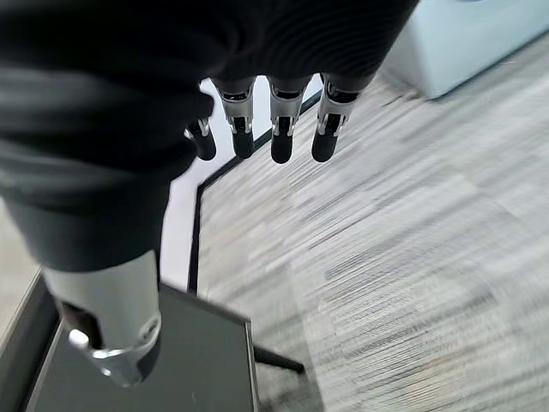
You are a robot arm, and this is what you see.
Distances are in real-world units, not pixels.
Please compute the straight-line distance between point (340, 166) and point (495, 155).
417 mm

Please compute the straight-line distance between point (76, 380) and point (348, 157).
926 mm

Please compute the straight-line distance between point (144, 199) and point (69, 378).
313 mm

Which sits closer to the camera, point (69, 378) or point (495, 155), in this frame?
Point (69, 378)

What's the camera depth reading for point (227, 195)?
1356 mm

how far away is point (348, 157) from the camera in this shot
960 mm

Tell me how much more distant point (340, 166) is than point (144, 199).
896 mm

